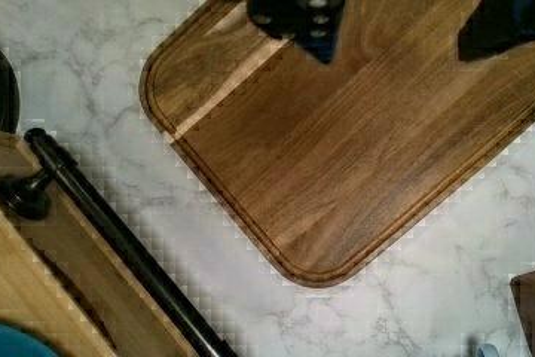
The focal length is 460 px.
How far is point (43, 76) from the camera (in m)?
0.52
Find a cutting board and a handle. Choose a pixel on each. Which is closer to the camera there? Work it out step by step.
Cutting board: at (357, 162), depth ≈ 45.6 cm
Handle: at (119, 238), depth ≈ 39.2 cm
Comparison: 39.2 < 45.6
Answer: handle
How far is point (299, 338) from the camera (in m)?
0.46
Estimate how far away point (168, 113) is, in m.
0.48
